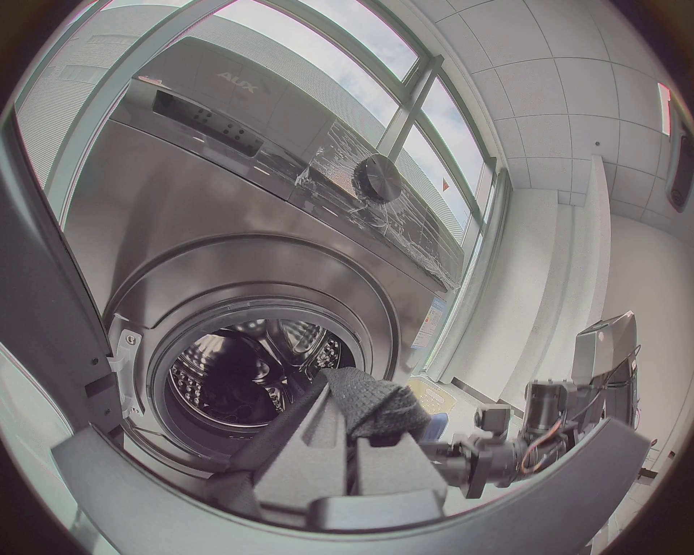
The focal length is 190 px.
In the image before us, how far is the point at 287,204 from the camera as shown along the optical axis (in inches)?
6.55

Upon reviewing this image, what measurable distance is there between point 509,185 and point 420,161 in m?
1.845

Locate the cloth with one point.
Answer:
[376,406]

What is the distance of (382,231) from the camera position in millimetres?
228

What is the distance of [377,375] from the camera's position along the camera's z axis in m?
0.319

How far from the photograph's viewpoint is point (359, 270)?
235mm

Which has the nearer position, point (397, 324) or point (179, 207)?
point (179, 207)

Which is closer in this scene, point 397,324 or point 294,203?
point 294,203

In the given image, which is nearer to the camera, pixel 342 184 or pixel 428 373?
pixel 342 184

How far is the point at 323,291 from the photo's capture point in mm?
226

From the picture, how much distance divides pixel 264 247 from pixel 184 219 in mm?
78

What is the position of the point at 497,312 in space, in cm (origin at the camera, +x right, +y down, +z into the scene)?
(178.0, 41.8, 182.6)

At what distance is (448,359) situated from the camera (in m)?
1.929

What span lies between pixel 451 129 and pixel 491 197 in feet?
3.738

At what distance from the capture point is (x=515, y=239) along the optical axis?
1.861 m

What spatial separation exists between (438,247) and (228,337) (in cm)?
53.5

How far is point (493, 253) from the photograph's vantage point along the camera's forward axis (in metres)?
1.966

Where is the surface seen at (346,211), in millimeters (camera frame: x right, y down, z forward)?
(0, -71, 197)
